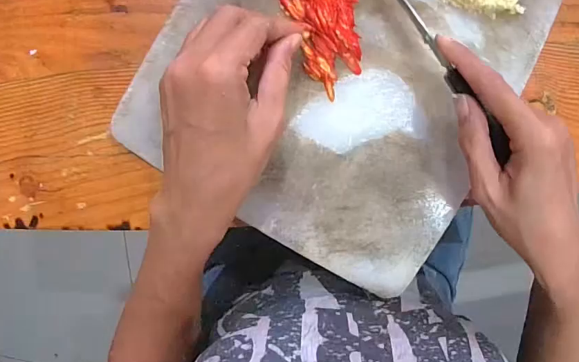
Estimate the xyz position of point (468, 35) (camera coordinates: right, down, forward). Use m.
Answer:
(0.130, -0.100, 0.273)

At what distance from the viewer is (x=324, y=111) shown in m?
0.28

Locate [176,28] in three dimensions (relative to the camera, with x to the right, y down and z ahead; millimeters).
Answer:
(-75, -101, 265)

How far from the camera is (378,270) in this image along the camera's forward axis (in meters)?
0.30

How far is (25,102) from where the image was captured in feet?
0.92

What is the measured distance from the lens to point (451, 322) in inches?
10.61

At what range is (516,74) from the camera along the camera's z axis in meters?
0.28

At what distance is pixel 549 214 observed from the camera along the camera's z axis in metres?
0.21

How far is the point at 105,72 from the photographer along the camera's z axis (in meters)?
0.28

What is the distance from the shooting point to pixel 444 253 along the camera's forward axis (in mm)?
508

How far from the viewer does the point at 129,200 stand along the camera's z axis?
0.30 meters

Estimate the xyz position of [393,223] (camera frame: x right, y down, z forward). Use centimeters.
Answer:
(7.3, 3.1, 29.4)
